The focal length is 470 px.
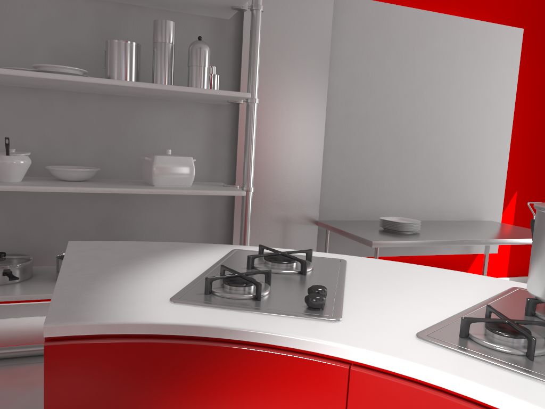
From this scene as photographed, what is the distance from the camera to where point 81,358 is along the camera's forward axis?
28.2 inches

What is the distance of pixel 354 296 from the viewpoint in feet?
3.01

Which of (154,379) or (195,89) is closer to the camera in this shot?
(154,379)

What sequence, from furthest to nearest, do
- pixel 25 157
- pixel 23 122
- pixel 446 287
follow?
pixel 23 122
pixel 25 157
pixel 446 287

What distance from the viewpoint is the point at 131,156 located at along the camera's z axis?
9.28ft

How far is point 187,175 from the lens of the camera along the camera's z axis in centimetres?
253

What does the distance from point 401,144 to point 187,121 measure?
5.14 feet

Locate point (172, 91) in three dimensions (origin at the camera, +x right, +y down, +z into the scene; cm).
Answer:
(-50, -56, 236)

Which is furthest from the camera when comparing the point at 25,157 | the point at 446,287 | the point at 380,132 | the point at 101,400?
the point at 380,132

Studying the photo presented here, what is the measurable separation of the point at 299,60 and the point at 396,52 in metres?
0.78

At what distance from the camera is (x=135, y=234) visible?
2897mm

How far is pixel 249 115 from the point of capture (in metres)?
2.70

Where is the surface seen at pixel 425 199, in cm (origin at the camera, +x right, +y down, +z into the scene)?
(117, -3, 360)

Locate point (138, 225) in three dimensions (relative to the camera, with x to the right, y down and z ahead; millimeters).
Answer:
(-821, 126, 2895)

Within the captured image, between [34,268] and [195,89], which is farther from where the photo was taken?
[34,268]

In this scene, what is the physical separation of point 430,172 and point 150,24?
2239 millimetres

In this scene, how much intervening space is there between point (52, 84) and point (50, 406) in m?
2.03

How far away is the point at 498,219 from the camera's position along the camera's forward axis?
3874 mm

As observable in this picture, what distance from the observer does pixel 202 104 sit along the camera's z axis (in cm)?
293

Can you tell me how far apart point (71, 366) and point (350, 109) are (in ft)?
9.36

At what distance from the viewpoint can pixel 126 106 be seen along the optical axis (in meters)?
2.78

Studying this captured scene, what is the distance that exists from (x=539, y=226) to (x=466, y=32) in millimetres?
3155
